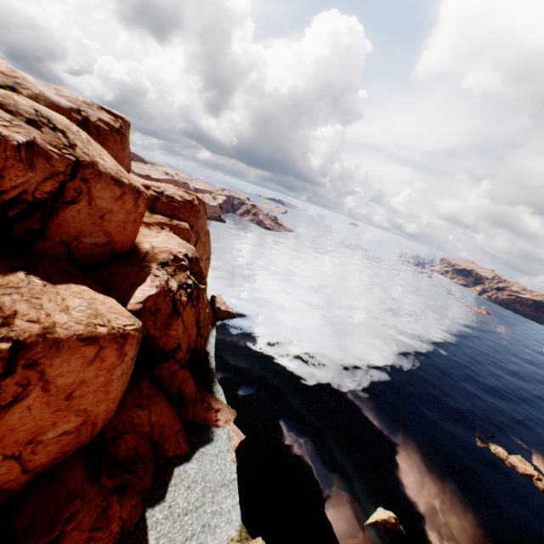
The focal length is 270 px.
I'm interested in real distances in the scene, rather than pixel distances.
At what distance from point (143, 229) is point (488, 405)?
233ft

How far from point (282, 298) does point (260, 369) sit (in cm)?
2884

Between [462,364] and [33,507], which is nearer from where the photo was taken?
[33,507]

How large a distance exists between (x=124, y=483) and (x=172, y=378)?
31.6ft

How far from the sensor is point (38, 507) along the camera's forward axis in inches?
675

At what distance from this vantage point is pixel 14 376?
584 inches

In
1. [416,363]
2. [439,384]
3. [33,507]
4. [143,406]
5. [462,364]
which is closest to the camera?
[33,507]

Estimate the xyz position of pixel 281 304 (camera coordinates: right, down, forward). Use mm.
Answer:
(2365, 7918, 65812)

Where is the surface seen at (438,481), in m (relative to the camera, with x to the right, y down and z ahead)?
(20.43, 25.76, 33.44)

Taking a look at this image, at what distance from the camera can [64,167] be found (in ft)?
71.2

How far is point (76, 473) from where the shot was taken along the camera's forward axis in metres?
18.7

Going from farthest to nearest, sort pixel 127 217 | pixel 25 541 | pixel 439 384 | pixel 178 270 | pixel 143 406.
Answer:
1. pixel 439 384
2. pixel 178 270
3. pixel 127 217
4. pixel 143 406
5. pixel 25 541

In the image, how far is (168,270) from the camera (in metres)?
30.3

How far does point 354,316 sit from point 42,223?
67725 millimetres

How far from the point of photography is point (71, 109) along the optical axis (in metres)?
27.4

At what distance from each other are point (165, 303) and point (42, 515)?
1643cm

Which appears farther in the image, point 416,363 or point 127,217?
point 416,363

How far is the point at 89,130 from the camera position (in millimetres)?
28688

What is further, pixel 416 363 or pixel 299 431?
pixel 416 363

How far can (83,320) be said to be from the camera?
18.2 metres

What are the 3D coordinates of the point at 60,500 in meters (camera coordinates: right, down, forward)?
(-13.50, 14.59, 17.39)

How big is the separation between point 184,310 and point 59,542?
726 inches

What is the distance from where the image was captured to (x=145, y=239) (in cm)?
3419
